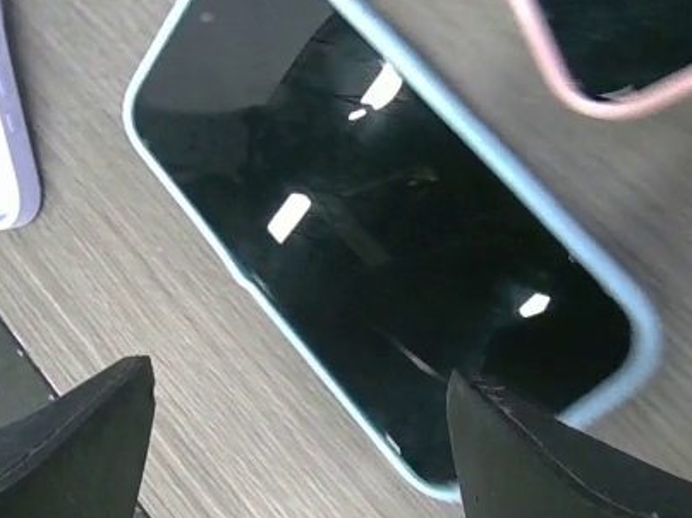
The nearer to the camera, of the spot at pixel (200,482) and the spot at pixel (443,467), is the spot at pixel (443,467).
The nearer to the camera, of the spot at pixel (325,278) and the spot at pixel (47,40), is the spot at pixel (325,278).
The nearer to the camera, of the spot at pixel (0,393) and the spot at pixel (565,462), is the spot at pixel (565,462).
